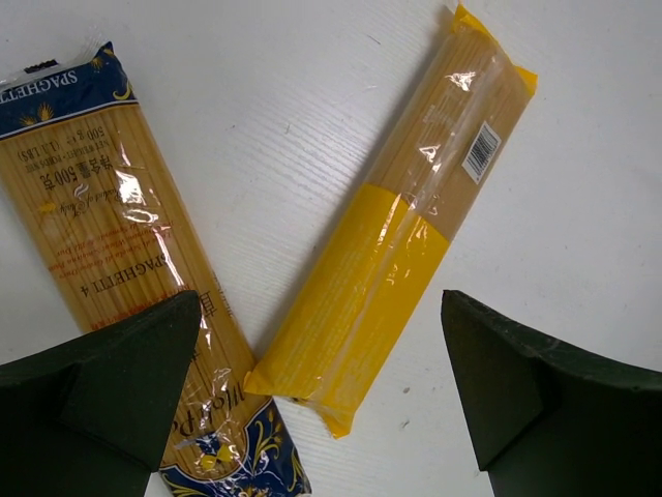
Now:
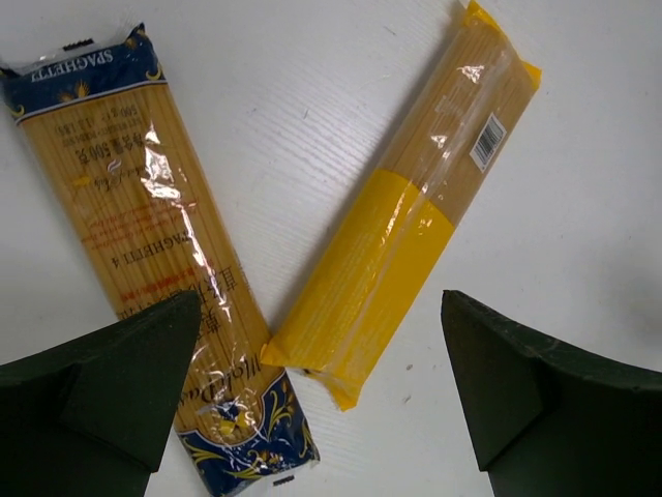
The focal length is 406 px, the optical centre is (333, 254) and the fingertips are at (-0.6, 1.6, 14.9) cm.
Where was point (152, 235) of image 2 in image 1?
[123, 261]
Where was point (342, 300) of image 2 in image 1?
[329, 323]
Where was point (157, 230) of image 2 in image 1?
[129, 256]
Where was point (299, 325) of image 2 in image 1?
[284, 351]
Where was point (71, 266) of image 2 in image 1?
[42, 295]
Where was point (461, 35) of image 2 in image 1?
[449, 42]
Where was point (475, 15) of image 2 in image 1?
[462, 20]
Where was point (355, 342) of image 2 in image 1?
[344, 367]
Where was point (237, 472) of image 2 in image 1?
out of view
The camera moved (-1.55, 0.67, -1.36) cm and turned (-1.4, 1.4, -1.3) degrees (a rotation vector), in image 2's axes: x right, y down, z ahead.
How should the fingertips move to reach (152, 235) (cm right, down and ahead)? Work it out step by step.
Match in image 1: (123, 261)
Lens distortion: small
With the camera's turn undone = (123, 261) rotated by (1.4, -1.4, 1.3) degrees = (110, 246)
Shift in x = 110 - 152 = -42 px
Pixels from centre = 110 - 333 = -223 px
Depth = (focal length * move right - pixels from centre * move ahead) / shift = (406 * (-1.55) - (-223) * (-1.36)) / (-42) = (-629.3 - 303.28) / (-42) = -932.58 / (-42) = 22.2 cm
Right of the camera = (x - centre x) * depth / focal length = (152 - 333) * 22.2 / 406 = -9.9 cm
Down from the camera = (y - centre y) * depth / focal length = (235 - 254) * 22.2 / 406 = -1.0 cm
From the fingertips = (right, down, depth) - fingertips = (-9.9, -1.0, 22.2) - (-0.6, 1.6, 14.9) = (-9.3, -2.6, 7.3) cm
Between the fingers? no
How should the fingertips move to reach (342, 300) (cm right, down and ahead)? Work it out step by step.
Match in image 1: (329, 323)
Lens distortion: small
With the camera's turn undone = (329, 323) rotated by (1.4, -1.4, 1.3) degrees = (318, 313)
Shift in x = 318 - 342 = -24 px
Pixels from centre = 318 - 333 = -15 px
Depth = (focal length * move right - pixels from centre * move ahead) / shift = (406 * (-1.55) - (-15) * (-1.36)) / (-24) = (-629.3 - 20.4) / (-24) = -649.7 / (-24) = 27.1 cm
Right of the camera = (x - centre x) * depth / focal length = (342 - 333) * 27.1 / 406 = 0.6 cm
Down from the camera = (y - centre y) * depth / focal length = (300 - 254) * 27.1 / 406 = 3.1 cm
From the fingertips = (right, down, depth) - fingertips = (0.6, 3.1, 27.1) - (-0.6, 1.6, 14.9) = (1.2, 1.5, 12.2) cm
Between the fingers? no
